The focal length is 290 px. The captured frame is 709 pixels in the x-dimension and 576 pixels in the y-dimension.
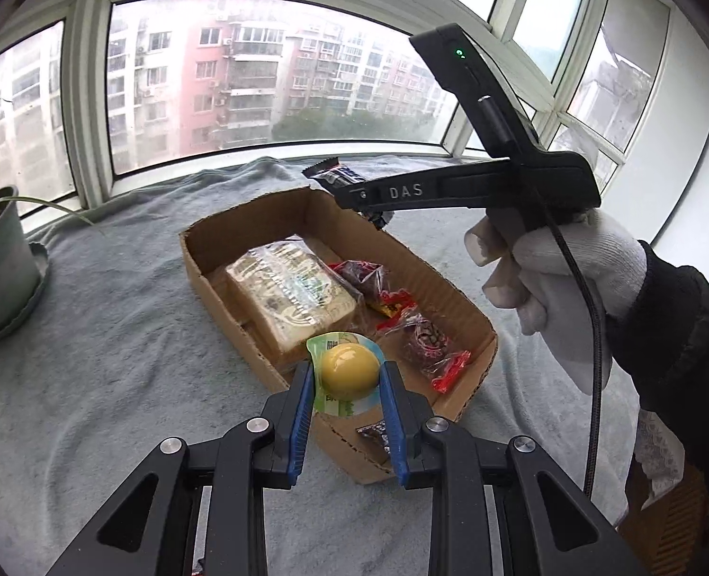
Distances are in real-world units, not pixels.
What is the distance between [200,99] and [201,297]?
1.077 feet

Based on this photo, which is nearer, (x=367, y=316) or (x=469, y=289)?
(x=367, y=316)

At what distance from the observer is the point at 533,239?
0.117 m

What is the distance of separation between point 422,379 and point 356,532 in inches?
5.63

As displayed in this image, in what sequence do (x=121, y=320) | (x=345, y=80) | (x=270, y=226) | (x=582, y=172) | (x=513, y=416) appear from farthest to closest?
(x=345, y=80), (x=270, y=226), (x=513, y=416), (x=121, y=320), (x=582, y=172)

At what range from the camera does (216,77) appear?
12.67 inches

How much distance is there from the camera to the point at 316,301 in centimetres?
22.8

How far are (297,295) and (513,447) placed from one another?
191 mm

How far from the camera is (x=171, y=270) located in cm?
26.3

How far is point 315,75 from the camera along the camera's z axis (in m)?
0.421

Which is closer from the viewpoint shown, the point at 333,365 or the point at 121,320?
the point at 333,365

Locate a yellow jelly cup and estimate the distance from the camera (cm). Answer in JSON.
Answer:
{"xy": [347, 368], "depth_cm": 11.7}

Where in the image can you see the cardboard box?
(220, 263)

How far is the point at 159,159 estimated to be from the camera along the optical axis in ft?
1.163

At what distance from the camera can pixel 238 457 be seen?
6.1 cm

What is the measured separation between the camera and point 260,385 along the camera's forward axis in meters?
0.213

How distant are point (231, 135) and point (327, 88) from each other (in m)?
0.201

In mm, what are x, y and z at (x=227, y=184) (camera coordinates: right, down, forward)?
(-191, -158, 391)

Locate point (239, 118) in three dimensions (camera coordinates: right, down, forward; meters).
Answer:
(-0.190, -0.287, 0.401)
